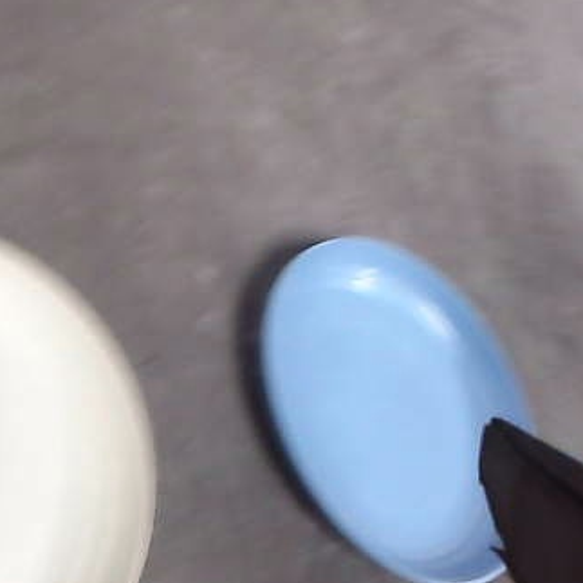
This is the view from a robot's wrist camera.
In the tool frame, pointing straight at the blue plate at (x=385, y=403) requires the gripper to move down.
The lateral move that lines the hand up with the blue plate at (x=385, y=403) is 4.6 inches to the right.
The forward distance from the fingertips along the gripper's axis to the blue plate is 12.2 inches.
